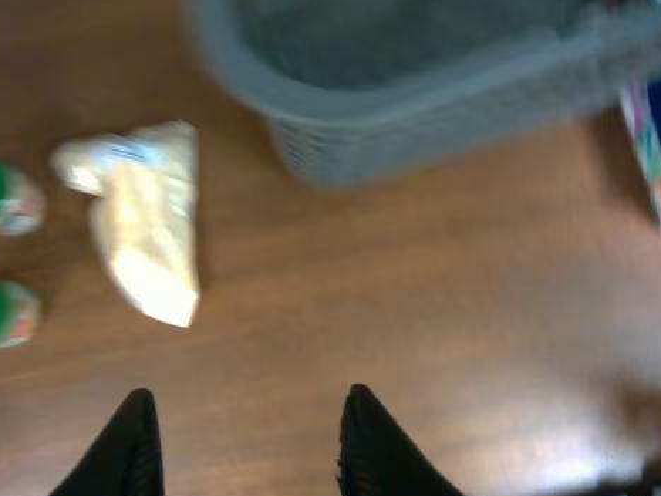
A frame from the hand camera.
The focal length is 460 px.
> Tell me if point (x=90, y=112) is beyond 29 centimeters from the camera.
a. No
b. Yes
b
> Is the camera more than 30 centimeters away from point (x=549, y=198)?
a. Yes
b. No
a
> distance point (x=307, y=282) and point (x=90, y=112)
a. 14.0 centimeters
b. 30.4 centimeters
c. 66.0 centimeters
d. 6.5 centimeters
b
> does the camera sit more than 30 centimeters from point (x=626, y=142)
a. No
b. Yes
b
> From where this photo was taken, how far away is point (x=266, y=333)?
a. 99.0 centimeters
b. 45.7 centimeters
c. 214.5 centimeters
b
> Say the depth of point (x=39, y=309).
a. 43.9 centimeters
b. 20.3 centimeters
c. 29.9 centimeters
a
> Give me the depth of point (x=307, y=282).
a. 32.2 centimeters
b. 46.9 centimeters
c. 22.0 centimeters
b
